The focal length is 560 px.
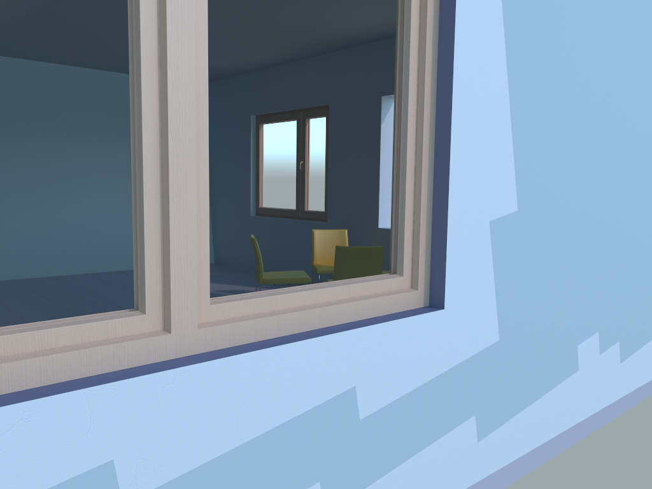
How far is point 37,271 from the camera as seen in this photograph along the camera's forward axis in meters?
6.56

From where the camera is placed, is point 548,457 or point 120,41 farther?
point 120,41

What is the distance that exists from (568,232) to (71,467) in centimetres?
214

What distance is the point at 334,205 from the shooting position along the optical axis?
19.7ft

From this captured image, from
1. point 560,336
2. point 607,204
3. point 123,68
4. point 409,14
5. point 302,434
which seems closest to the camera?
point 302,434

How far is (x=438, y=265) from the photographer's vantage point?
194cm

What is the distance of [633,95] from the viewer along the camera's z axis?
282 centimetres

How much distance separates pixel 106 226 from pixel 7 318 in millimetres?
2521

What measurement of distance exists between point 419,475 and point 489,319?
2.03 ft

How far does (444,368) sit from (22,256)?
19.5 ft

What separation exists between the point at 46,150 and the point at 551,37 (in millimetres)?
6004

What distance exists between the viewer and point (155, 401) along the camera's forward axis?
1254mm

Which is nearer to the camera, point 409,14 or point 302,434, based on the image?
point 302,434

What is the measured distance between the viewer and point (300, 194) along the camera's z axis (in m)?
6.51

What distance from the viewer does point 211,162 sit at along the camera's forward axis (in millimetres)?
7861

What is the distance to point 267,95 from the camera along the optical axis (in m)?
6.79

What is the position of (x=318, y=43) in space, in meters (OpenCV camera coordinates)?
(-0.07, -1.97, 5.53)

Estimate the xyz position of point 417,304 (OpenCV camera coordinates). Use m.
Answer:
(0.31, 0.20, 1.94)

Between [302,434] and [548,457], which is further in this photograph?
[548,457]

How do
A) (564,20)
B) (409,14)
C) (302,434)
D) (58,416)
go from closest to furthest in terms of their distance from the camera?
1. (58,416)
2. (302,434)
3. (409,14)
4. (564,20)

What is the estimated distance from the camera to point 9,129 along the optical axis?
6.33 m

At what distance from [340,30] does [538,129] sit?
10.6ft

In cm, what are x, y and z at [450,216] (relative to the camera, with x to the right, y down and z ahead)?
(42, -9, 191)
